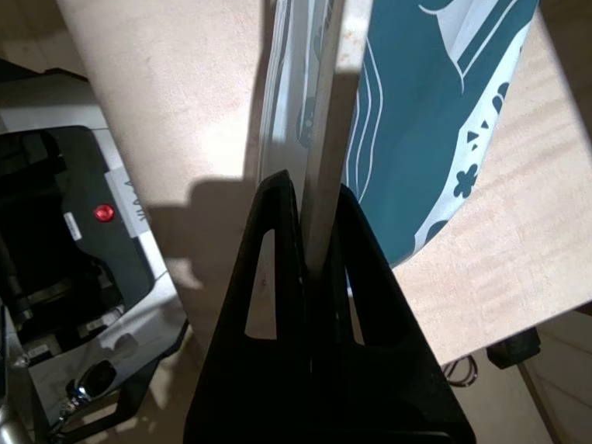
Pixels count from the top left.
Prompt: Find out if the point at (246, 159) is farther than 0.1 m from the camera
Write 1 for yes and 0 for no.
Response: 1

Prompt: Give me the range from the camera to the point at (553, 9). Use a full sentence.
Response: From where the picture was taken, the point at (553, 9) is about 0.241 m away.

Prompt: Going by depth from the camera, is the point at (509, 304) the nearer one relative to the point at (111, 328)? Write 1 for yes and 0 for no.
Response: 1

Prompt: What is the depth value of the point at (551, 120)? Use a full sentence.
Response: In camera coordinates, the point at (551, 120) has a depth of 0.243 m.

Prompt: Depth to the point at (545, 170), please. Use a full sentence.
Response: As far as I can tell, the point at (545, 170) is 0.243 m from the camera.

Prompt: what is distance of the point at (90, 175) to the camera
Use a full sentence.
Response: In camera coordinates, the point at (90, 175) has a depth of 0.701 m.

